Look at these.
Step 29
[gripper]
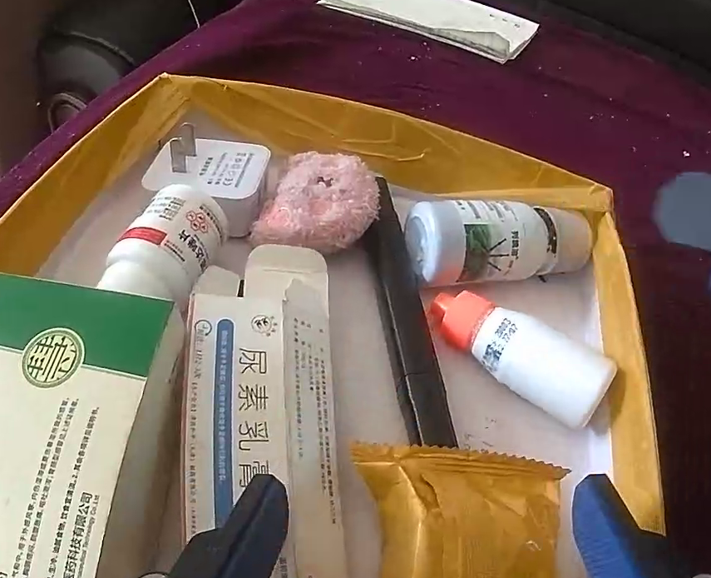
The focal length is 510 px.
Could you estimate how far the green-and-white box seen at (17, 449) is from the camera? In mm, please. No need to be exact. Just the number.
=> 94
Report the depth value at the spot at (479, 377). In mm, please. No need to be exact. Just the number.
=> 173
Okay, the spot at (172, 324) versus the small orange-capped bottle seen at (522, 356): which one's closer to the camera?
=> spot at (172, 324)
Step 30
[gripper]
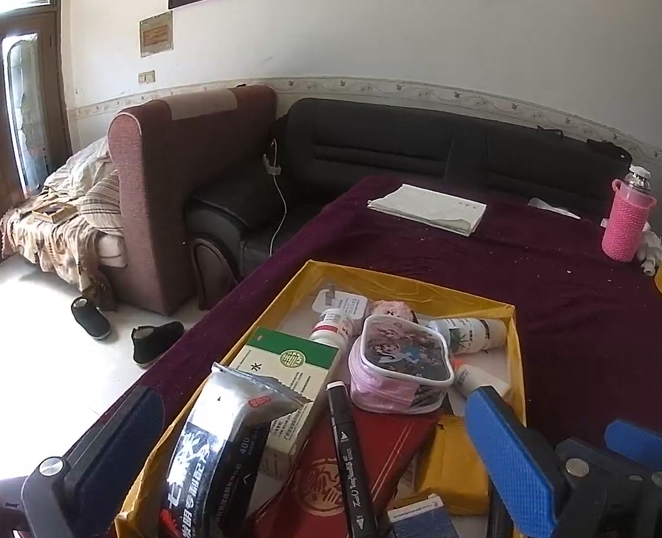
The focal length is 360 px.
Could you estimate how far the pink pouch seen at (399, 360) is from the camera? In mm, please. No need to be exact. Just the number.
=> 232
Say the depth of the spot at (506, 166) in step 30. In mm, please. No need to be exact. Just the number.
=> 1376
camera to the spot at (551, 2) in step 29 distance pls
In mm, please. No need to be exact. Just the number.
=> 1170
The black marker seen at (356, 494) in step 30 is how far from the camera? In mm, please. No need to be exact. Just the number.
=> 154
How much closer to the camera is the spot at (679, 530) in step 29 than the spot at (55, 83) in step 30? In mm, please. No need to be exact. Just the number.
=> 1836
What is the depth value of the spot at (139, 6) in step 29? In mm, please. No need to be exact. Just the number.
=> 1054
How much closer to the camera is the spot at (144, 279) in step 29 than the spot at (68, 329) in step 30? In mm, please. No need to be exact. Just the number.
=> 1184
